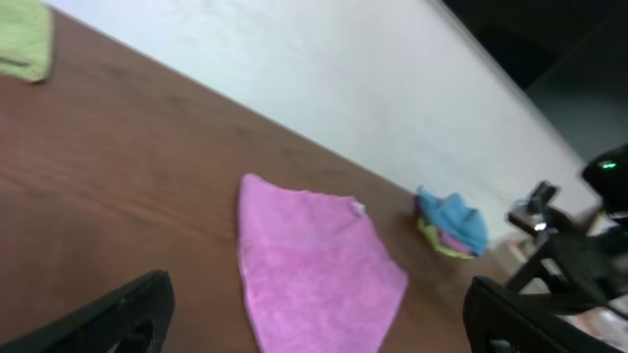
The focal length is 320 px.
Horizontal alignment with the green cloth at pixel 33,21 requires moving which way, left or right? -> left
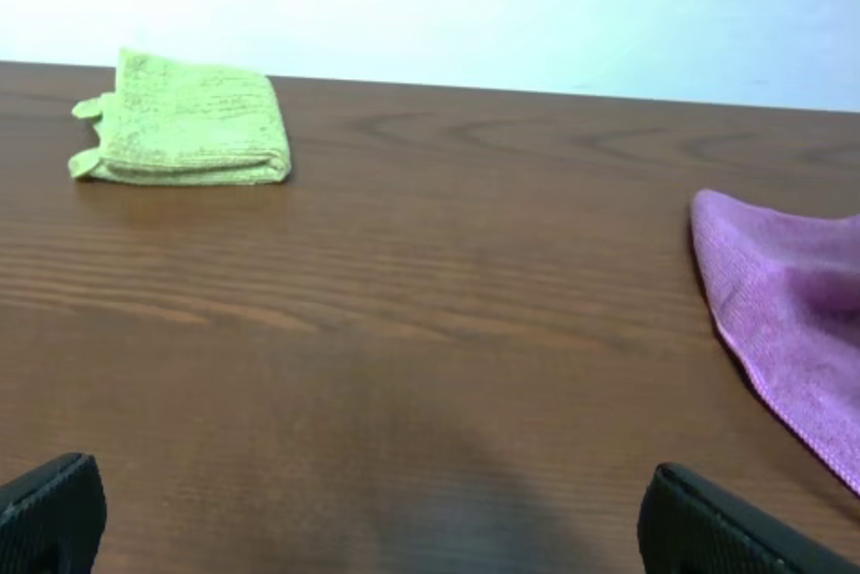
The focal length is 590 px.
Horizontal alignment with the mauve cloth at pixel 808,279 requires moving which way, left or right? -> right
